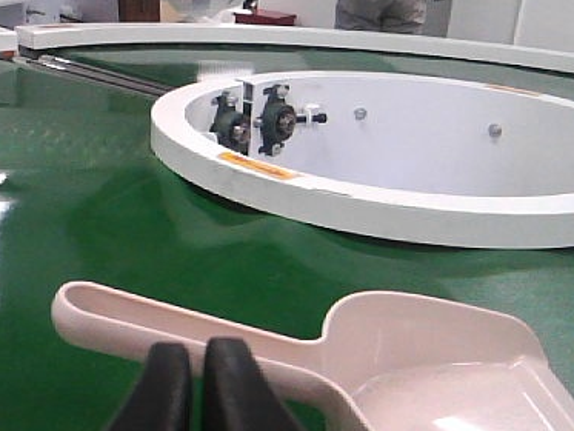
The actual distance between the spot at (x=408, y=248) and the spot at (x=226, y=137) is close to 425 millimeters.
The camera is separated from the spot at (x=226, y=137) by 1008 millimeters.
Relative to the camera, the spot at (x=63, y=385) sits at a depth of 412 millimeters.
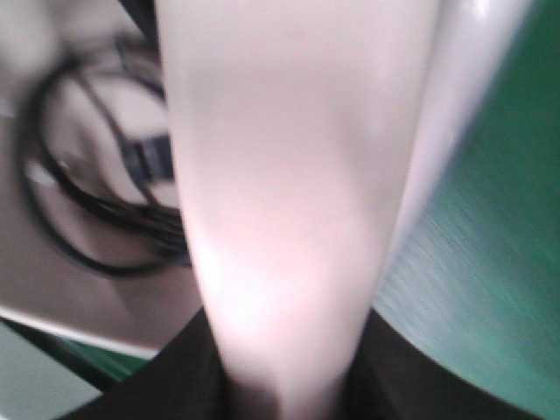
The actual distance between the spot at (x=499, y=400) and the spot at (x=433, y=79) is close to 103 millimeters.
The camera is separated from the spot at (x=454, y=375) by 69 millimeters.
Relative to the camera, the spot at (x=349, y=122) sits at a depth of 68 millimeters.
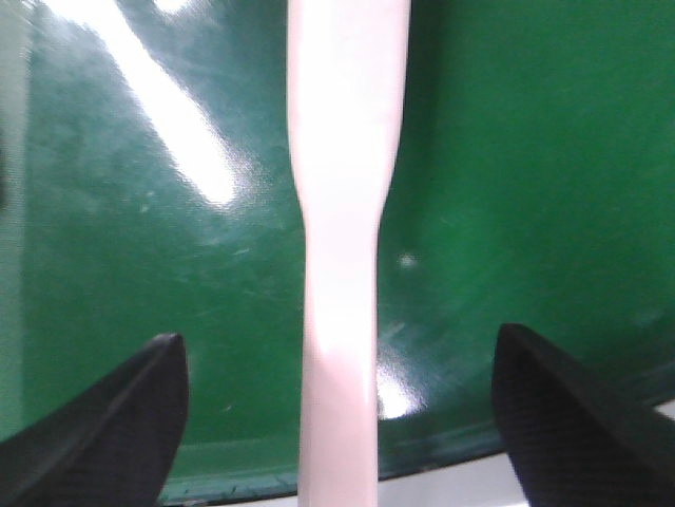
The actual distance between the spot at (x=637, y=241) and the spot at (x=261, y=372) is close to 177 millimeters.
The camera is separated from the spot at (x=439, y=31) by 219 millimeters.
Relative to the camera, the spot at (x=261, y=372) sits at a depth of 241 millimeters.
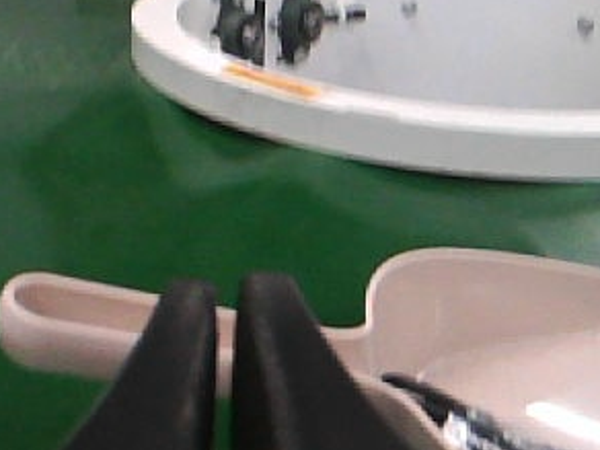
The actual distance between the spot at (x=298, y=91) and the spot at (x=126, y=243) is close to 191 millimeters.
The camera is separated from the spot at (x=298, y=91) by 682 millimeters.
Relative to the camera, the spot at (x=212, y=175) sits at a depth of 637 millimeters.
